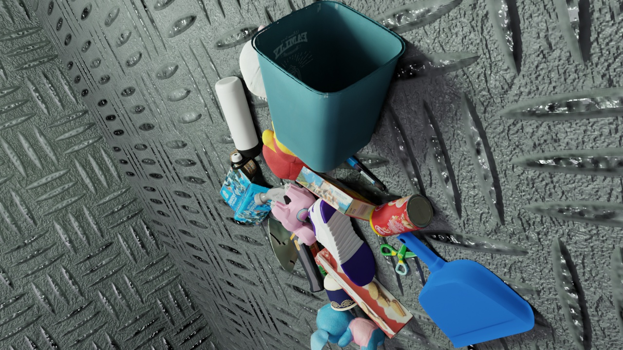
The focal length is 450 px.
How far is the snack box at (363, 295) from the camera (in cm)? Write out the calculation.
Endpoints: (323, 248), (402, 328)
Physical size ~ 28.3 cm
Size in the image = sqrt((402 - 323)**2 + (328 - 248)**2) = 112 px
Depth = focal length * physical size / size in the image = 450 * 28.3 / 112 = 113.7 cm
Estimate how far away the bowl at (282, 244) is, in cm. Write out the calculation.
Endpoints: (273, 218), (289, 272)
Physical size ~ 16.6 cm
Size in the image = sqrt((289 - 273)**2 + (272 - 218)**2) = 56 px
Depth = focal length * physical size / size in the image = 450 * 16.6 / 56 = 133.4 cm
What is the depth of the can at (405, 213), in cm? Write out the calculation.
Endpoints: (370, 223), (433, 208)
Physical size ~ 12.8 cm
Size in the image = sqrt((433 - 370)**2 + (223 - 208)**2) = 65 px
Depth = focal length * physical size / size in the image = 450 * 12.8 / 65 = 88.6 cm
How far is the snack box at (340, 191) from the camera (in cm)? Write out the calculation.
Endpoints: (300, 171), (370, 216)
Physical size ~ 17.7 cm
Size in the image = sqrt((370 - 300)**2 + (216 - 171)**2) = 83 px
Depth = focal length * physical size / size in the image = 450 * 17.7 / 83 = 96.0 cm
